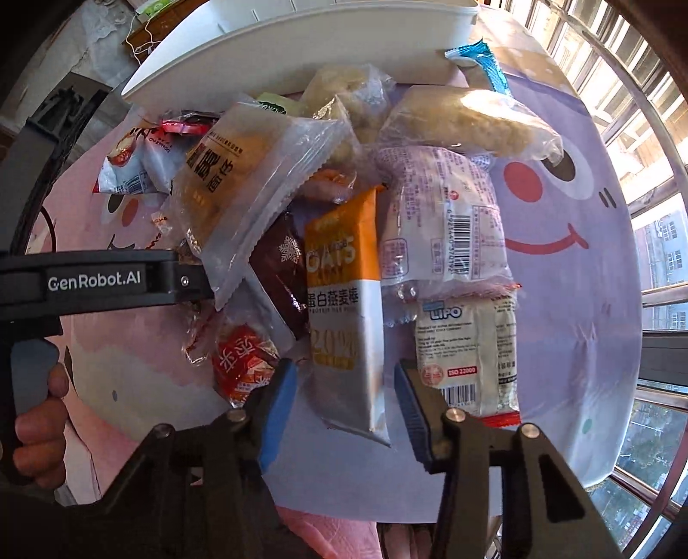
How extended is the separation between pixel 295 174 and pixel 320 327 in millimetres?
76

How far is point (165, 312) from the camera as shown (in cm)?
17.8

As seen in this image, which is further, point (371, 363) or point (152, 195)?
point (152, 195)

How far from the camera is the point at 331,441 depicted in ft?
0.482

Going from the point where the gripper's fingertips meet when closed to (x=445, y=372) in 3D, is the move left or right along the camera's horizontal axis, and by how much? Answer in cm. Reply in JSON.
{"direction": "right", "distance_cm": 5.1}

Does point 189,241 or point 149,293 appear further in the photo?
point 189,241

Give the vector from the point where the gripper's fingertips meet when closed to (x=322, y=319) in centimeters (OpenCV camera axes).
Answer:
(-1.2, -2.5, 0.2)

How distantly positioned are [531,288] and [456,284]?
65 millimetres

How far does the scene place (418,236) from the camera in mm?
112

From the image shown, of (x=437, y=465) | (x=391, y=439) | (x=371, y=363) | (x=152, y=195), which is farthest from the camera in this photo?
(x=152, y=195)

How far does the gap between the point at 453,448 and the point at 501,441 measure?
1.9 centimetres

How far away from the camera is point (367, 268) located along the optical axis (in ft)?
0.366

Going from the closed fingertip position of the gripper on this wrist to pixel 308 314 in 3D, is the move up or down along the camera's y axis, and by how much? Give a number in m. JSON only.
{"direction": "up", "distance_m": 0.027}

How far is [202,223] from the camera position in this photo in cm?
11.6

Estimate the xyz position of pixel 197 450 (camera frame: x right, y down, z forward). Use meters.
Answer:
(-0.045, 0.047, 0.061)

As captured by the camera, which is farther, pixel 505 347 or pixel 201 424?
pixel 201 424

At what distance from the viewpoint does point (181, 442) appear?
0.062 m

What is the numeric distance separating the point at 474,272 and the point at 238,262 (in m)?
0.113

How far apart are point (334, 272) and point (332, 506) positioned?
0.161 meters

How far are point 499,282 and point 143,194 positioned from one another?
0.318 meters

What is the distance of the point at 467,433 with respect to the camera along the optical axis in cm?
6.4

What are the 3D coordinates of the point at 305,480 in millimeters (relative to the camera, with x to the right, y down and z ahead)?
(-27, 127, 147)

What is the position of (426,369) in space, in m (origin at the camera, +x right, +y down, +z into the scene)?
(0.042, 0.038, 0.128)

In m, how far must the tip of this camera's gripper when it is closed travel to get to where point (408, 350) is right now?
0.038

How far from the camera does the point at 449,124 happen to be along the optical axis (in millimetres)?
120

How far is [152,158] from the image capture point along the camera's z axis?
0.484 feet

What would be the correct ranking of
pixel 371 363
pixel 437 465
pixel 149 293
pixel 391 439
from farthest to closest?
pixel 391 439 > pixel 371 363 > pixel 149 293 > pixel 437 465
